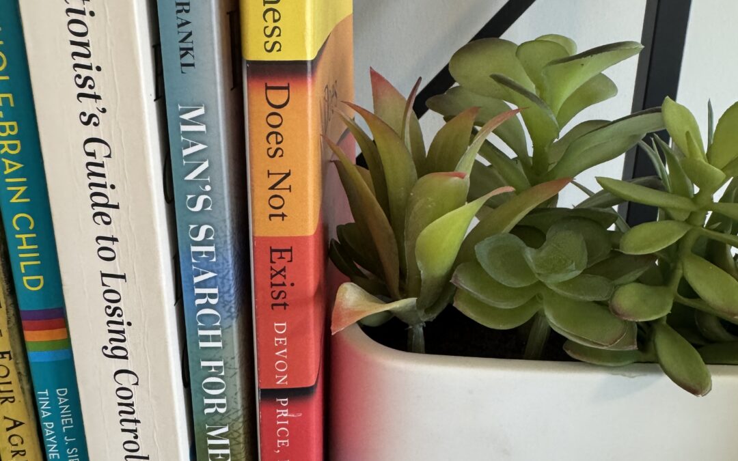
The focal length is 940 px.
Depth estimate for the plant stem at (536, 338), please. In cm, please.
23.3cm
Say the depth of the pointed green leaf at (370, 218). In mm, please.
223mm
